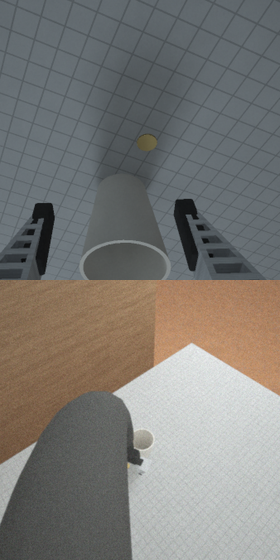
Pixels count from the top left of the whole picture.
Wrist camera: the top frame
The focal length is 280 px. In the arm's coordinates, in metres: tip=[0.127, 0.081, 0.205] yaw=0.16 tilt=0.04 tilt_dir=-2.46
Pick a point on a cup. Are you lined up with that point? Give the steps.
Cup: at (123, 224)
Going straight down, the gripper lands at: (112, 110)
Offset right in the picture ≈ 0.007 m
Offset up in the picture ≈ -0.063 m
Picture right, in the arm's axes = (cos(yaw), sin(yaw)) = (cos(0.16), sin(0.16)) = (0.987, 0.159)
Picture up, in the arm's axes = (-sin(yaw), cos(yaw)) = (-0.159, 0.987)
Move = offset right · picture right + offset up · picture up = 0.007 · (0.987, 0.159) + (-0.063) · (-0.159, 0.987) = (0.017, -0.061) m
Target = tip + move = (0.127, 0.081) + (0.017, -0.061) = (0.144, 0.020) m
Length of the move = √(0.017² + (-0.061)²) = 0.063 m
Lined up (within 0.02 m)? 0.063 ≥ 0.02, so no
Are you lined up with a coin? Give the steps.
Coin: at (147, 142)
Going straight down, the gripper lands at: (112, 110)
Offset right in the picture ≈ 0.030 m
Offset up in the picture ≈ -0.032 m
Picture right, in the arm's axes = (cos(yaw), sin(yaw)) = (cos(0.16), sin(0.16)) = (0.987, 0.159)
Picture up, in the arm's axes = (-sin(yaw), cos(yaw)) = (-0.159, 0.987)
Move = offset right · picture right + offset up · picture up = 0.030 · (0.987, 0.159) + (-0.032) · (-0.159, 0.987) = (0.035, -0.027) m
Target = tip + move = (0.127, 0.081) + (0.035, -0.027) = (0.162, 0.054) m
Length of the move = √(0.035² + (-0.027)²) = 0.044 m
Lined up (within 0.02 m)? 0.044 ≥ 0.02, so no
